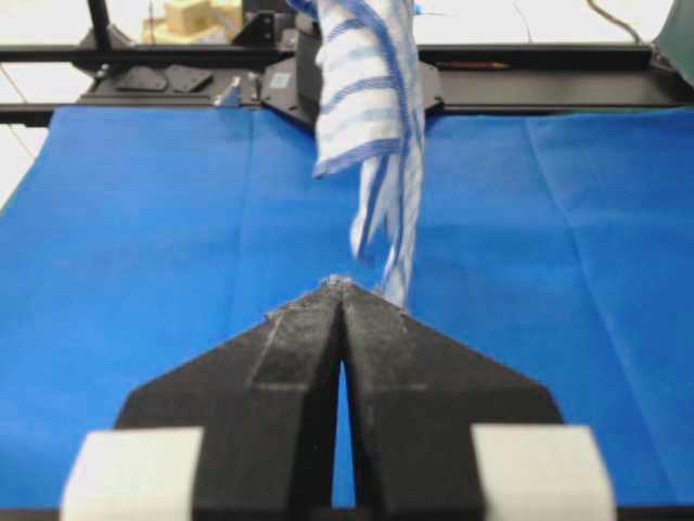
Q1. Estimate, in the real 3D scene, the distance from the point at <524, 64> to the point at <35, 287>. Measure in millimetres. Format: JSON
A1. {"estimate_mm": 673}

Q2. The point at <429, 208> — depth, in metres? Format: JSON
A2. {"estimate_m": 0.645}

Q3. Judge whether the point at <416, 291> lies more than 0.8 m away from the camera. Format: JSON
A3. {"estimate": false}

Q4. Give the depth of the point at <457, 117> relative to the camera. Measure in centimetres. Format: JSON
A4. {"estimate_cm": 79.0}

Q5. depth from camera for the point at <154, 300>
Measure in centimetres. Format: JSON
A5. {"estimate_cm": 54.8}

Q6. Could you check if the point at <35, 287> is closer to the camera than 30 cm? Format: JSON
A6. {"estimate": false}

